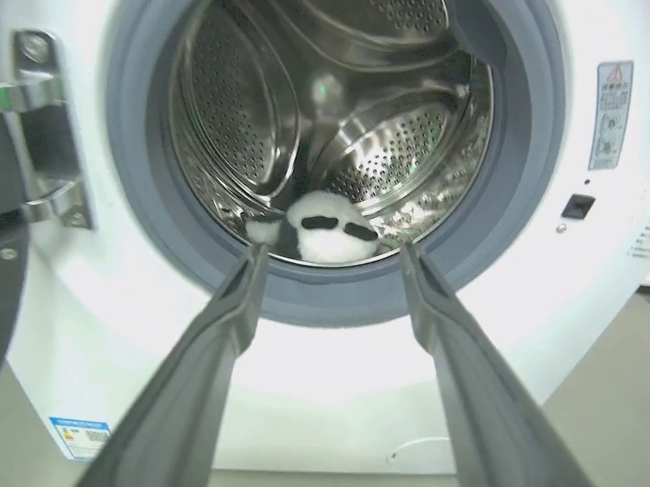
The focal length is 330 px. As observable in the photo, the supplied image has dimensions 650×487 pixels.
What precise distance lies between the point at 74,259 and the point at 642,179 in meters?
0.473

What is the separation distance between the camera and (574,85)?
21.9 centimetres

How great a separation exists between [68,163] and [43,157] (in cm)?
1.6

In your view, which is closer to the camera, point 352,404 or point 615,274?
point 615,274

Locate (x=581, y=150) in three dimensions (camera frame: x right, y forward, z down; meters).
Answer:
(0.201, 0.244, -0.073)

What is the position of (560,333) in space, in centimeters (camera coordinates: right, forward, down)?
(24.2, 32.7, 9.4)

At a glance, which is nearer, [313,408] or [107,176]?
[107,176]

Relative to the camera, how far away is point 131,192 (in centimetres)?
25.9

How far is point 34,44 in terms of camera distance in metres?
0.201

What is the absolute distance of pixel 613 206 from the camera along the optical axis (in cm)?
26.3

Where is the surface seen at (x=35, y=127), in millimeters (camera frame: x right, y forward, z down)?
(-199, 226, -80)

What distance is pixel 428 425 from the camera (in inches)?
16.47

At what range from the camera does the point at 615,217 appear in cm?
26.4

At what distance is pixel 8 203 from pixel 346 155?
47.2cm

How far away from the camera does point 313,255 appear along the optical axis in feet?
1.485

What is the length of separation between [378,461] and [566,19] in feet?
1.776

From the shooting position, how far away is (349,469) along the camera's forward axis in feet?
1.590

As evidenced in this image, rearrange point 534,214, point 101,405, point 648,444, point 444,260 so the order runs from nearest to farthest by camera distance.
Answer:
point 534,214
point 444,260
point 101,405
point 648,444

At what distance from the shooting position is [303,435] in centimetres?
42.5

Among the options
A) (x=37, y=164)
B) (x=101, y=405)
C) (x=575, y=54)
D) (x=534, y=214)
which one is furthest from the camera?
(x=101, y=405)

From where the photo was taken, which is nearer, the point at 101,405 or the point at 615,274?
the point at 615,274

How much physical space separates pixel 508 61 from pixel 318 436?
45.0 cm

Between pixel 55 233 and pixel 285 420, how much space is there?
308 mm
